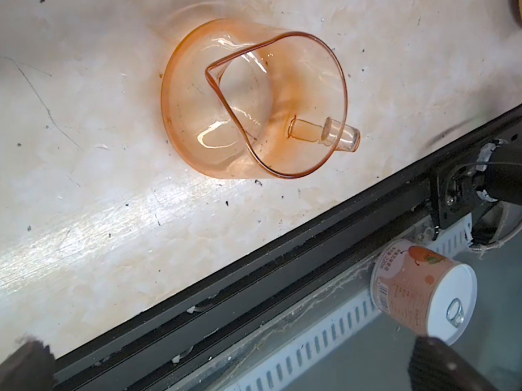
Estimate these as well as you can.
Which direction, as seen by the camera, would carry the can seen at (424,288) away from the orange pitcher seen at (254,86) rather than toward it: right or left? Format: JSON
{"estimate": "right"}
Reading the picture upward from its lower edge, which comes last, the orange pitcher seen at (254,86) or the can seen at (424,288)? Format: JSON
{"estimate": "the orange pitcher"}
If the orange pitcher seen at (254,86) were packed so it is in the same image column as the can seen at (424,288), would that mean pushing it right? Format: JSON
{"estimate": "yes"}
